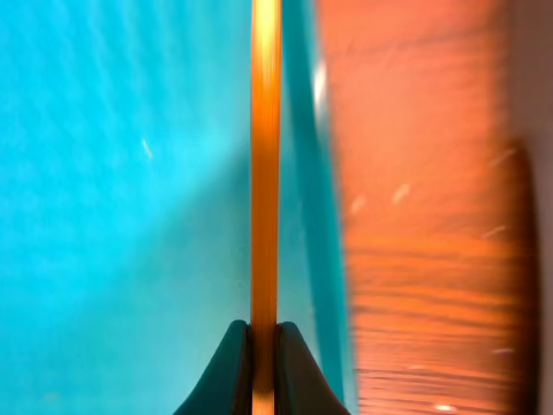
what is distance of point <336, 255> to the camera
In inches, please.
Around 7.2 inches
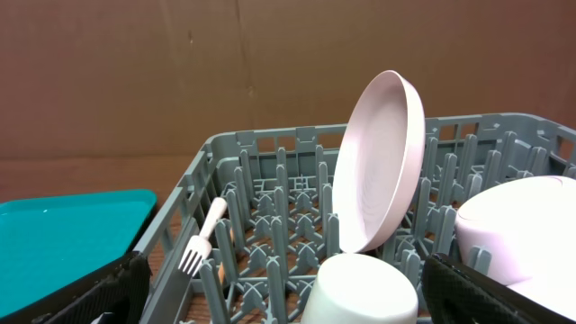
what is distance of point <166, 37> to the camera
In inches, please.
Around 22.1 inches
